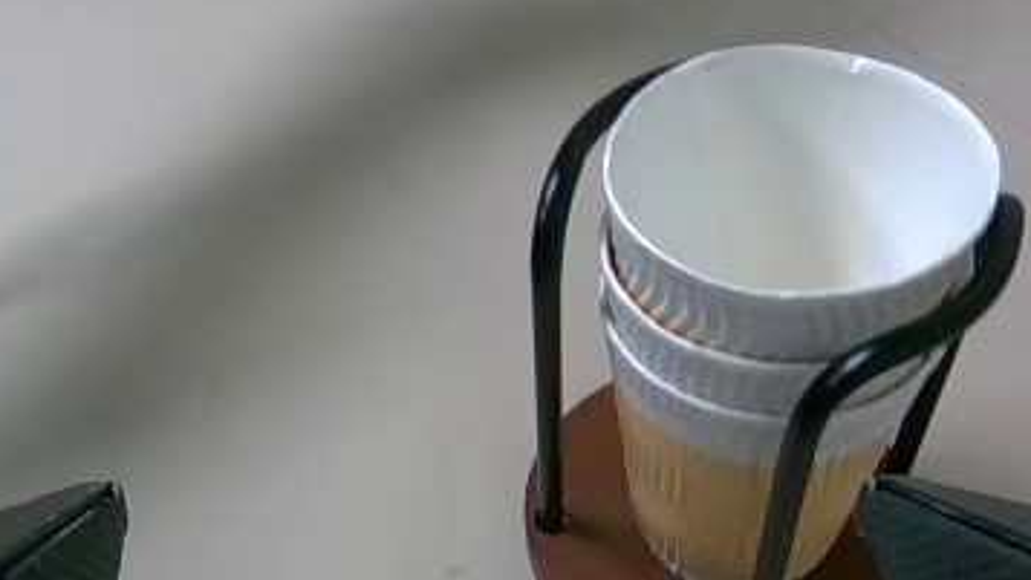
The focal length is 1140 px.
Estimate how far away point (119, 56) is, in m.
0.482
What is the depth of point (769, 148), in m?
0.228
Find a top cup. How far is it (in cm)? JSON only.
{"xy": [801, 194], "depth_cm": 22.7}
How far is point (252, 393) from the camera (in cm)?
37.0
